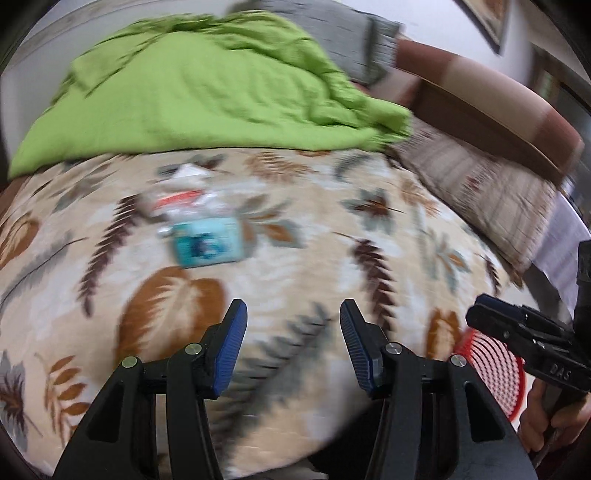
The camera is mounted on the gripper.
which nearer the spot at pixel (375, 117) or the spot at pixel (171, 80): spot at pixel (171, 80)
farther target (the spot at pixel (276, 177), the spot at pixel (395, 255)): spot at pixel (276, 177)
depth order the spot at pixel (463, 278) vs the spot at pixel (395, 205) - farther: spot at pixel (395, 205)
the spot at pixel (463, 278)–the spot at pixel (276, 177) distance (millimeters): 423
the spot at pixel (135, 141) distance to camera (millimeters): 384
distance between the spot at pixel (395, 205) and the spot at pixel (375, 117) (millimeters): 330
